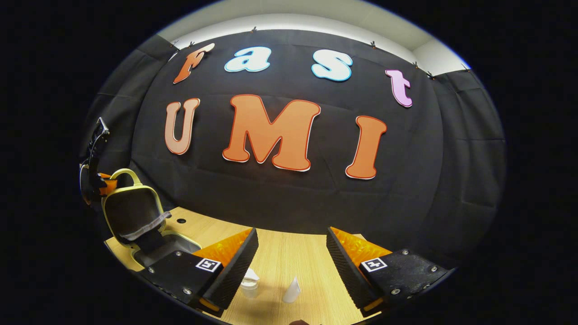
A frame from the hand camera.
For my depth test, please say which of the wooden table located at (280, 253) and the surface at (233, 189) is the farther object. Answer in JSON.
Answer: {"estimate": "surface at (233, 189)"}
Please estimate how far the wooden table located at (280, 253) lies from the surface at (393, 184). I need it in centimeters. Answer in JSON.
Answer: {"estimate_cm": 63.4}
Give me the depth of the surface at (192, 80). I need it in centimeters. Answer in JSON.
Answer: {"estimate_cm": 47.3}
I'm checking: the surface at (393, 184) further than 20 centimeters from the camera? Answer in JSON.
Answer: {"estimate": true}
